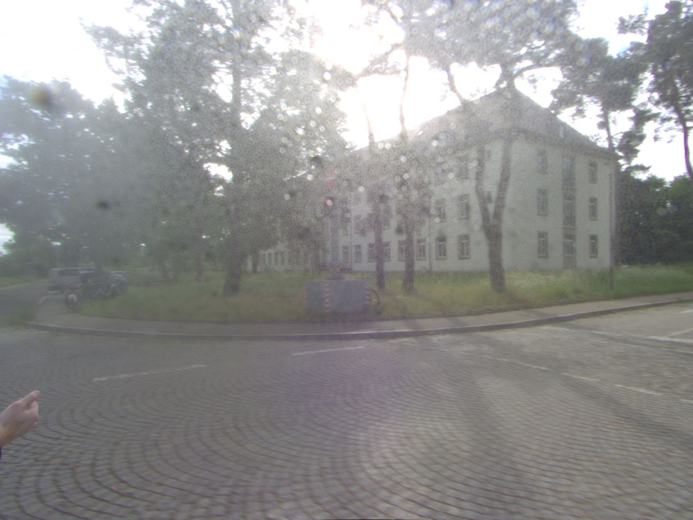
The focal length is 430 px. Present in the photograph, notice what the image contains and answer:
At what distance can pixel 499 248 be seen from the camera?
624 inches

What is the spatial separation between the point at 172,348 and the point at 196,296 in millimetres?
9265

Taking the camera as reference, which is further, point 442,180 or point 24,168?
point 442,180

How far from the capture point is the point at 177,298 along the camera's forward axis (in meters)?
15.7

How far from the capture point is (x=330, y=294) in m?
11.9

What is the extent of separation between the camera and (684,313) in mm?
12848

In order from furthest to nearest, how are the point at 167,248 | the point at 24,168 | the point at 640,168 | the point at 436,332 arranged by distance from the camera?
the point at 167,248
the point at 24,168
the point at 640,168
the point at 436,332

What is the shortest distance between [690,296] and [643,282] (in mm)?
2106

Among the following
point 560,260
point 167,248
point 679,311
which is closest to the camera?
point 679,311

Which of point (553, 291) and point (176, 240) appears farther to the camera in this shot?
point (176, 240)

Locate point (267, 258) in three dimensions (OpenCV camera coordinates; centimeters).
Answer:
(-1480, -36, 8041)

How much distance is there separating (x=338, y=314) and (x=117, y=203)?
23.3ft

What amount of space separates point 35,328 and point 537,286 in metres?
16.4

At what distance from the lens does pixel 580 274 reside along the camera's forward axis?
65.2 feet

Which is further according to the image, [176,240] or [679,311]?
[176,240]

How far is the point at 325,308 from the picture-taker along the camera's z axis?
11.9 m

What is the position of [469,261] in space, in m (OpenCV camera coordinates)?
(11.10, 0.08, 37.88)

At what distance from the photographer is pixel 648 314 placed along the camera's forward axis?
12739 millimetres

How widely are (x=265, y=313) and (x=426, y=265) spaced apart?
32.0 m

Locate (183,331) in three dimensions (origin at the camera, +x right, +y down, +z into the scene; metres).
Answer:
(-4.04, 1.70, 10.72)

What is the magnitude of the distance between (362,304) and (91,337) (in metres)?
6.89

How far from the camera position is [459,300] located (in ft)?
46.8

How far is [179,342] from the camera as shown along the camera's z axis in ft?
31.7
